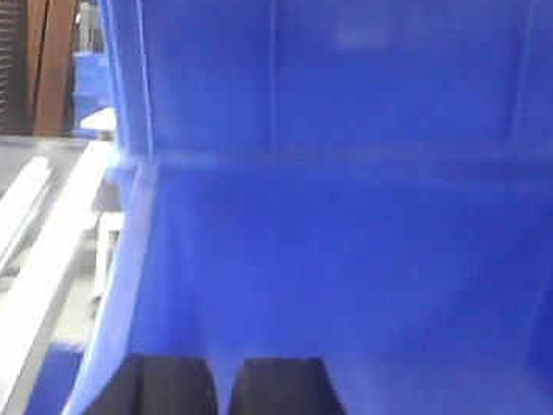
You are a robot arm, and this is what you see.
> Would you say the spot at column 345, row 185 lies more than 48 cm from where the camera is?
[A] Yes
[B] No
[A]
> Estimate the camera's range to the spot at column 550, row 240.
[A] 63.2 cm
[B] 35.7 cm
[A]
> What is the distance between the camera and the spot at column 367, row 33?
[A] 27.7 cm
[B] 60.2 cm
[B]
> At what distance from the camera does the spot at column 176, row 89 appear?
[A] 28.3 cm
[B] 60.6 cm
[B]
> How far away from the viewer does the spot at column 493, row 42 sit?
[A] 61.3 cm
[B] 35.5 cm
[A]
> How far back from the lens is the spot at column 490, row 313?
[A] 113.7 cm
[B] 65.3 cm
[B]
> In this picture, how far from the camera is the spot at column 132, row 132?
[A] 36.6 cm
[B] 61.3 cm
[B]
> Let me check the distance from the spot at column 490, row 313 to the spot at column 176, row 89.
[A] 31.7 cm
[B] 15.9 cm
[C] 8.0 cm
[A]
